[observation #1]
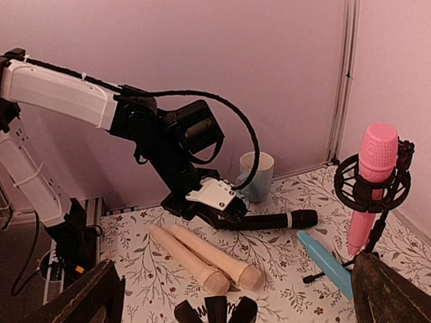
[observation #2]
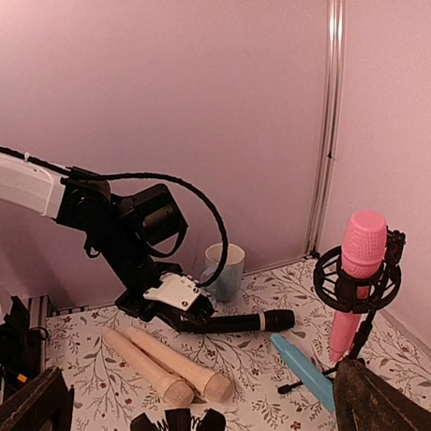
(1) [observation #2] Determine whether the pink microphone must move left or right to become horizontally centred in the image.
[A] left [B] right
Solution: [A]
